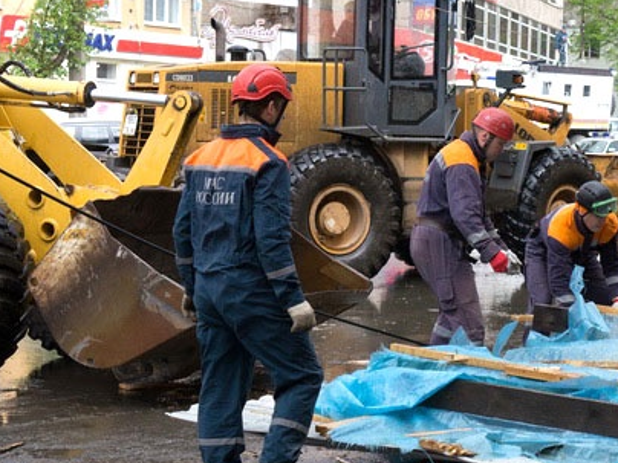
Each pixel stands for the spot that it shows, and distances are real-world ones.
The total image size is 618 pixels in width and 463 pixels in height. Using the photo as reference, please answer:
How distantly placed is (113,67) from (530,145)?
31.4 m

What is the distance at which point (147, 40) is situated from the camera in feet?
149

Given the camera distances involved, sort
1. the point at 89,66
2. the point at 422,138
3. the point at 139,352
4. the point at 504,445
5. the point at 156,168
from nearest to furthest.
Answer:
the point at 504,445 < the point at 139,352 < the point at 156,168 < the point at 422,138 < the point at 89,66

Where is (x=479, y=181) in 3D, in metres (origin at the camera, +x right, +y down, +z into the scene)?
(1.01, -0.30, 8.63)

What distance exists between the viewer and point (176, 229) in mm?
6562

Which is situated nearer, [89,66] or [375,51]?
[375,51]

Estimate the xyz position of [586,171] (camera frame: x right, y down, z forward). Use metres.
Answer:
(2.84, -0.61, 14.82)

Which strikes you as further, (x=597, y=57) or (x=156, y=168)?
(x=597, y=57)

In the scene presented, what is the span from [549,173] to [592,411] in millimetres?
8702

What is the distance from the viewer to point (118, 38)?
43.9 meters

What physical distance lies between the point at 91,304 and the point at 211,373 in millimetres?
2079

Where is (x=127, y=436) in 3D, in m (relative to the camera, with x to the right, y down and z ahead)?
(-0.95, 1.08, 7.74)

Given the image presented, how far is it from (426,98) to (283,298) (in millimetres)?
8289

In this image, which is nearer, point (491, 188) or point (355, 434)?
point (355, 434)

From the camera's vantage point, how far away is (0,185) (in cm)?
904

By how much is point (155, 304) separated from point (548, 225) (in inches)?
105

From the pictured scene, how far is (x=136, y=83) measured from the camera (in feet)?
48.2

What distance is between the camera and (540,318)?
848 centimetres

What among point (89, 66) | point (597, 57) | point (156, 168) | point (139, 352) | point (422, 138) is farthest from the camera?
point (597, 57)

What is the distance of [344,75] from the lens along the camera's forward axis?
1412cm

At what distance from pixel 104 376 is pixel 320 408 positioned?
2.90 meters

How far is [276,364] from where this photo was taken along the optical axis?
20.4ft

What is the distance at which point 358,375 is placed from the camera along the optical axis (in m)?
7.16
